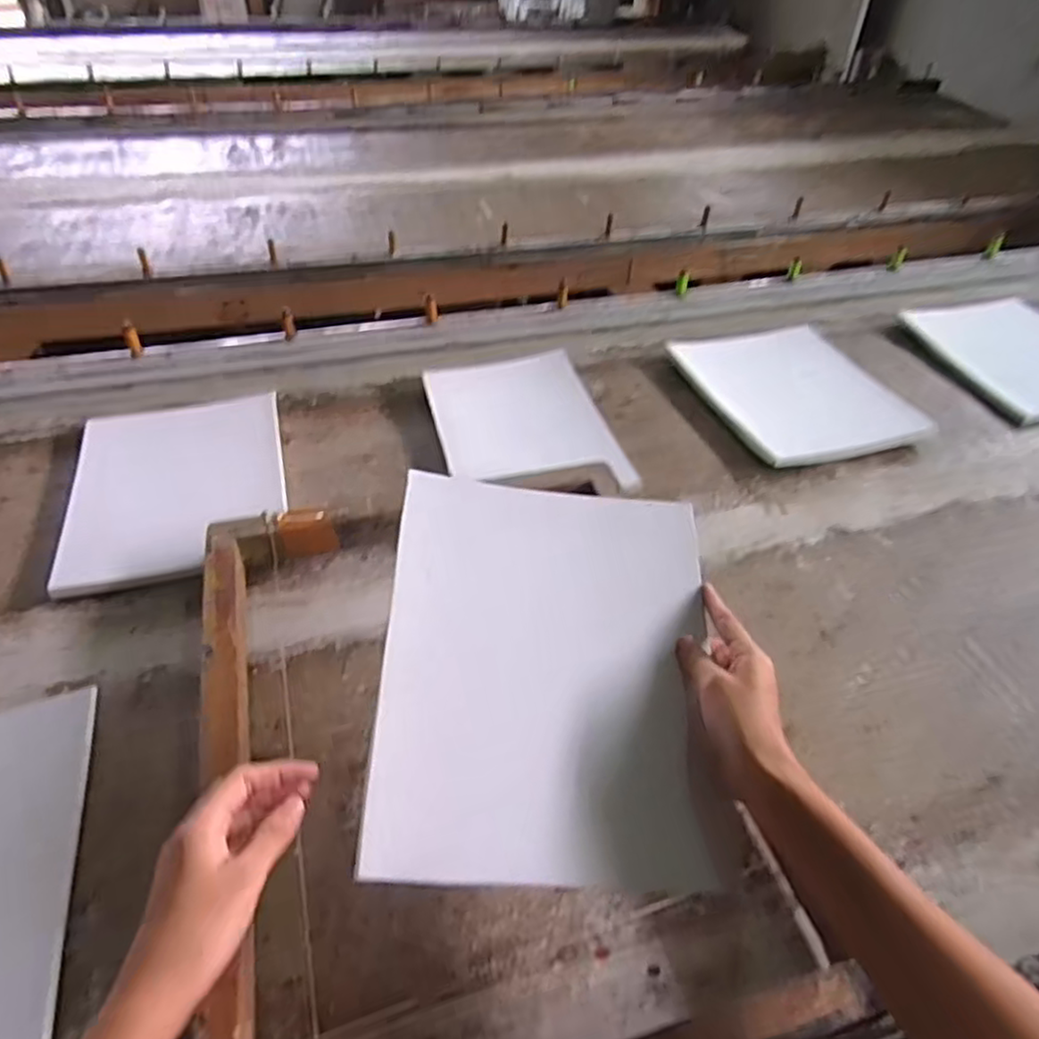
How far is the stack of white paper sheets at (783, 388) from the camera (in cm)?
91.9
